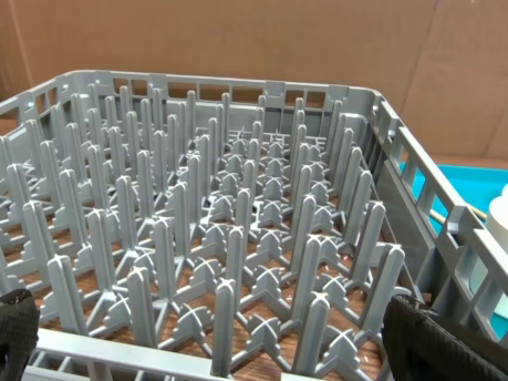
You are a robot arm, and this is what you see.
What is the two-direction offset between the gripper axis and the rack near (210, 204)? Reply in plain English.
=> You'd move 0.1 cm left and 13.3 cm down.
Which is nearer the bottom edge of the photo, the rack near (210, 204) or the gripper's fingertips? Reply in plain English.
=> The gripper's fingertips are nearer the bottom of the photo than the rack near (210, 204).
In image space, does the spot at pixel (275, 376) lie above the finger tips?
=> No.
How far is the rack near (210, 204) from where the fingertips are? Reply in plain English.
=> Roughly 32.1 cm.
